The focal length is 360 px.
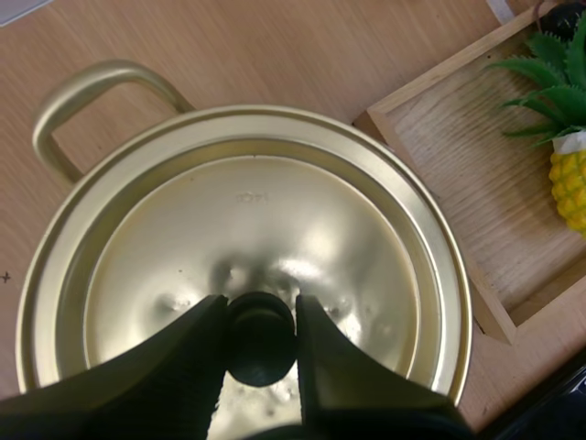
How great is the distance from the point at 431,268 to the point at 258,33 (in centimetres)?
17.0

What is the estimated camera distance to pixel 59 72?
0.663 feet

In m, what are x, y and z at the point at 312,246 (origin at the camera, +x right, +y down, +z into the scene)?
(0.006, 0.012, 0.142)

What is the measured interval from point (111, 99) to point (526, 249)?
0.270 meters

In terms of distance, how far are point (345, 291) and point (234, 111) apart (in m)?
0.083

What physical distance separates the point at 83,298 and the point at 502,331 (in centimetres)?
21.6

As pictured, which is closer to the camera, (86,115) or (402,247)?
(402,247)

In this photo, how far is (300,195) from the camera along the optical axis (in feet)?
0.470

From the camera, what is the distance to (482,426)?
8.95 inches

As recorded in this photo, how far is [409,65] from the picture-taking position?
0.230m

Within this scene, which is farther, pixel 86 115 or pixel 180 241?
pixel 86 115

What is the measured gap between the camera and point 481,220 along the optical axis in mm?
223

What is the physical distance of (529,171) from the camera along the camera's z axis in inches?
9.00

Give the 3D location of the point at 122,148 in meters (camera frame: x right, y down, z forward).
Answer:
(-0.066, -0.025, 0.133)

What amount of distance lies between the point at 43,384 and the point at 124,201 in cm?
7.1

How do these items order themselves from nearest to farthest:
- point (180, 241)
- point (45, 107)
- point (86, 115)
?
point (45, 107) < point (180, 241) < point (86, 115)

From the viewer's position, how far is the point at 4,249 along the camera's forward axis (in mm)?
195

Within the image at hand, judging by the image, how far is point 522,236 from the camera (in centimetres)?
22.7

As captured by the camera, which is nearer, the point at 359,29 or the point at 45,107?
the point at 45,107

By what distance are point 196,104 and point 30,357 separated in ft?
0.488

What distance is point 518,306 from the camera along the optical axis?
223 millimetres

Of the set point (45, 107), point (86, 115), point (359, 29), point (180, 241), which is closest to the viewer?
point (45, 107)

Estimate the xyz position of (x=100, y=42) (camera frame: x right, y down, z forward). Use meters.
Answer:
(-0.115, -0.101, 0.206)
